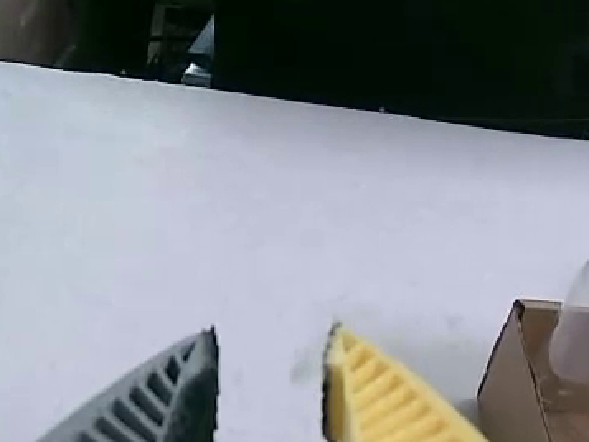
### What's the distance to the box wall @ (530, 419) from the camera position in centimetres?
24.9 centimetres

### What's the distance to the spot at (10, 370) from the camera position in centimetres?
28.0 centimetres

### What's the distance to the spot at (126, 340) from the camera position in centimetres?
29.9 centimetres

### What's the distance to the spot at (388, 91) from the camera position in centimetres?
64.8 centimetres

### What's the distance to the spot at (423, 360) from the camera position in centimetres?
31.1 centimetres

